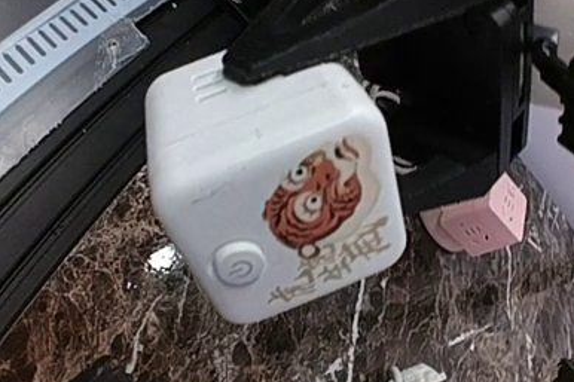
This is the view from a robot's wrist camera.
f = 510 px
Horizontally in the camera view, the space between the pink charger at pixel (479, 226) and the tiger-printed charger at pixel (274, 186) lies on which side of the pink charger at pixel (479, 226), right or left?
Left.
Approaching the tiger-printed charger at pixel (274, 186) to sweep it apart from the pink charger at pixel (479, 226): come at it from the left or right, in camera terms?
Right.
